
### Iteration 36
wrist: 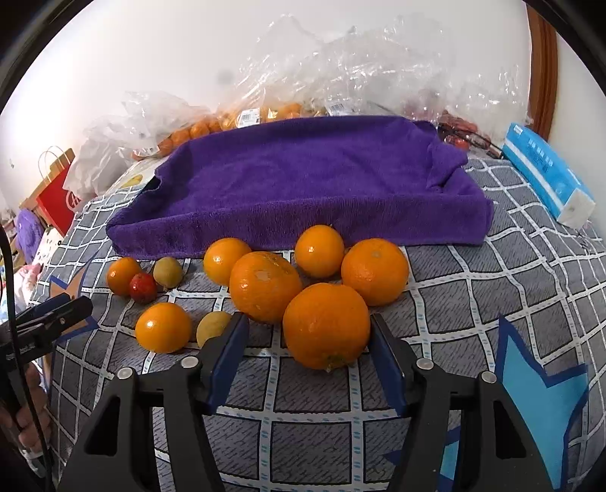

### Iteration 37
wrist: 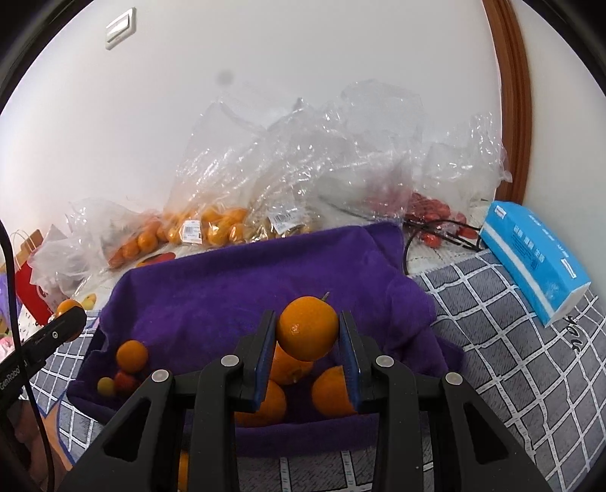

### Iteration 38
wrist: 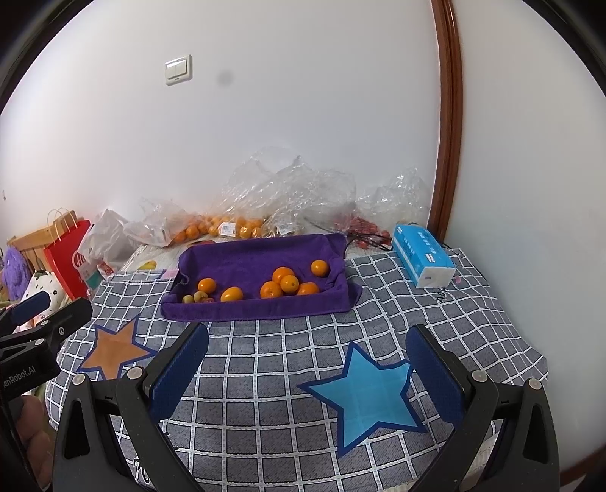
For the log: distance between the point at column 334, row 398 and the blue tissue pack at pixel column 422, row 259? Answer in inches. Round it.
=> 12 inches
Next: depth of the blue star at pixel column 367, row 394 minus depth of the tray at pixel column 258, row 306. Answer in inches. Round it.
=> -4 inches
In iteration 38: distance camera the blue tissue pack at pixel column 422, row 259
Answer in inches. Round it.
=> 16 inches
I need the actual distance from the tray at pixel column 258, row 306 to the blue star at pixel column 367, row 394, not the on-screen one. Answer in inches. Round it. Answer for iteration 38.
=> 9 inches
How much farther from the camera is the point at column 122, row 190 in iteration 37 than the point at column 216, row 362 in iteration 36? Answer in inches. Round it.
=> 12 inches
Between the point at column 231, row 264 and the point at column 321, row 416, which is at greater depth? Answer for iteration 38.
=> the point at column 231, row 264
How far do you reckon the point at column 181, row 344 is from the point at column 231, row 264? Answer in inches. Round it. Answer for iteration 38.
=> 17 inches
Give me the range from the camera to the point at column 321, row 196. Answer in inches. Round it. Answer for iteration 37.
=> 11 inches
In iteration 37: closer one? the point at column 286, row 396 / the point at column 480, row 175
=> the point at column 286, row 396
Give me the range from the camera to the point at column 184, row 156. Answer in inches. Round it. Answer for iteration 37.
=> 12 inches
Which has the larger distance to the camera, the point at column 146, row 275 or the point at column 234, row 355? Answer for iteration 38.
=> the point at column 146, row 275
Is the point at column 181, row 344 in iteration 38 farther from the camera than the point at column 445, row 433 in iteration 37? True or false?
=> true
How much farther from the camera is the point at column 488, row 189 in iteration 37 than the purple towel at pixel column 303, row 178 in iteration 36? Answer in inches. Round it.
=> 5 inches
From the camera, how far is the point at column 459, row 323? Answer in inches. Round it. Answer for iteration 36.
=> 4 inches
